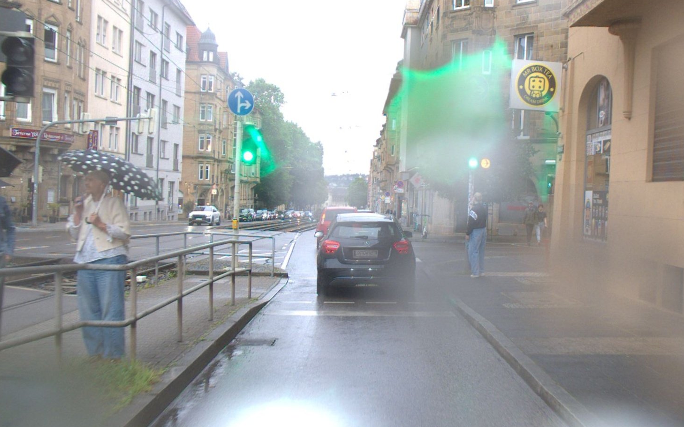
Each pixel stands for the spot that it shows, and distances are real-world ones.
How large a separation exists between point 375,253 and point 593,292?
374 centimetres

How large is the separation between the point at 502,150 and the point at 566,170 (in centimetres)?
1959

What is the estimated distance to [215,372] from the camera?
7212 mm

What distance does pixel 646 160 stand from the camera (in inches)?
454

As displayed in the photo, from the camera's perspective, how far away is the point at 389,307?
40.3 ft

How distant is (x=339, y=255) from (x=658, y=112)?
5.55 m

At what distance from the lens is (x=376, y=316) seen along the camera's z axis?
10762 millimetres

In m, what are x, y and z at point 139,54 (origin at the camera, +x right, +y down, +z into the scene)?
(-16.64, -12.50, 63.07)

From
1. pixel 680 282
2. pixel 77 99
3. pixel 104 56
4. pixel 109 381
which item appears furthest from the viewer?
pixel 104 56

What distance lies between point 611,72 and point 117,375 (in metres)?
10.4

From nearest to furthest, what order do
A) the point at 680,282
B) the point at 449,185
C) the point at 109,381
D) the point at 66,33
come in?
the point at 109,381
the point at 680,282
the point at 449,185
the point at 66,33

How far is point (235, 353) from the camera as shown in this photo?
7932 millimetres

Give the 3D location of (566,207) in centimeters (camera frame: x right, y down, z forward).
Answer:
(470, -11, 1567)

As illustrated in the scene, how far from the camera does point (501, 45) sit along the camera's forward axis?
41228 mm

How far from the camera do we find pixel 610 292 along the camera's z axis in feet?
41.7

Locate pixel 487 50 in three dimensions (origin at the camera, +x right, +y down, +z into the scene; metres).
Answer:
(8.07, -8.64, 41.70)

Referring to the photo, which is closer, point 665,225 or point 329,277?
point 665,225

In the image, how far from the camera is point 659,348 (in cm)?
784

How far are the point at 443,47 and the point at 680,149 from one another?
34.2 meters

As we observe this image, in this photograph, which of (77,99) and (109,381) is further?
(77,99)

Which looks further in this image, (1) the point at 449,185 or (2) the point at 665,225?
(1) the point at 449,185

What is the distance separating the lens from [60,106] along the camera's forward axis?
149ft

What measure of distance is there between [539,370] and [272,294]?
743cm
